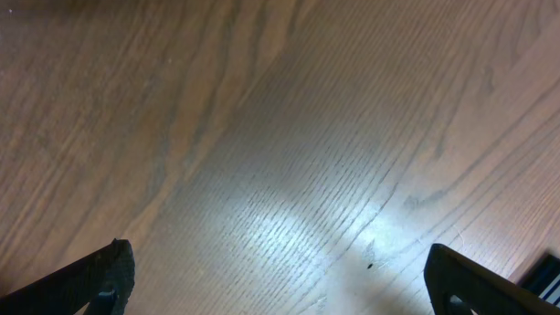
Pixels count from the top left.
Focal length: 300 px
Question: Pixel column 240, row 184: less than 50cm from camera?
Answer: Yes

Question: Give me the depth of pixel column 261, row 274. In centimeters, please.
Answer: 28cm

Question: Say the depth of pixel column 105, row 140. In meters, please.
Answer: 0.22m

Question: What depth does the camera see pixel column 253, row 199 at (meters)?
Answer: 0.26m

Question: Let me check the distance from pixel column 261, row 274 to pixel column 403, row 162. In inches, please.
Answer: 7in

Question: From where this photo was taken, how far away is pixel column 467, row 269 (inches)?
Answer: 3in

